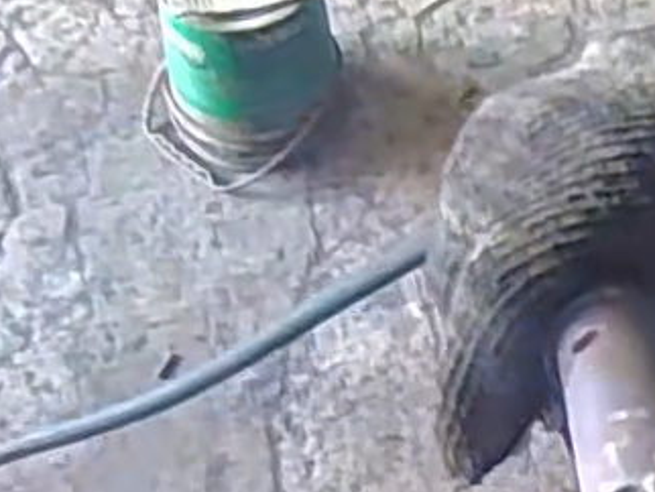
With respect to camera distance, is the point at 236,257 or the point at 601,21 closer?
the point at 236,257

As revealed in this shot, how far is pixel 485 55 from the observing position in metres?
1.623

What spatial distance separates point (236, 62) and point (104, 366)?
0.340 meters

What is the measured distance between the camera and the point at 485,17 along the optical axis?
64.55 inches

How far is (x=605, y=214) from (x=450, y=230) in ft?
0.143

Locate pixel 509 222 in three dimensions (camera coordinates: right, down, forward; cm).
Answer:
(4.5, -0.6, 33.3)

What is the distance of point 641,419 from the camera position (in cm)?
26.8

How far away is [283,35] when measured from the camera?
54.83 inches

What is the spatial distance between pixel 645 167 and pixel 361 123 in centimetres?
126.1

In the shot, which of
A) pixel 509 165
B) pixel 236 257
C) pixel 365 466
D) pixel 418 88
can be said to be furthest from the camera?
pixel 418 88

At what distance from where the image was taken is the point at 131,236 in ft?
4.855

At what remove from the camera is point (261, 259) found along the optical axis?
146.3 cm

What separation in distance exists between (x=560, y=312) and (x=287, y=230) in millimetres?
1154

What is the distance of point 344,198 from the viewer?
4.919 ft

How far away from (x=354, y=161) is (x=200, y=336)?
271 millimetres

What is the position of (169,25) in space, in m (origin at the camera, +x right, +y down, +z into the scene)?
(-0.159, -0.223, 1.360)

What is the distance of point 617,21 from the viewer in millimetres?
1636

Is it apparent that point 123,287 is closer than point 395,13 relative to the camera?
Yes

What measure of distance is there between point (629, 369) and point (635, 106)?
0.085 meters

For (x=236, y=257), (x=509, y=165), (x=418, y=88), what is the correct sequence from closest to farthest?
(x=509, y=165)
(x=236, y=257)
(x=418, y=88)

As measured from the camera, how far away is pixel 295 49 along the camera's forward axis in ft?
4.627

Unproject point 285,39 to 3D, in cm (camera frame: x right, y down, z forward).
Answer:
(-4.3, -21.4, 139.6)

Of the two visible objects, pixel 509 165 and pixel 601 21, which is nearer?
pixel 509 165
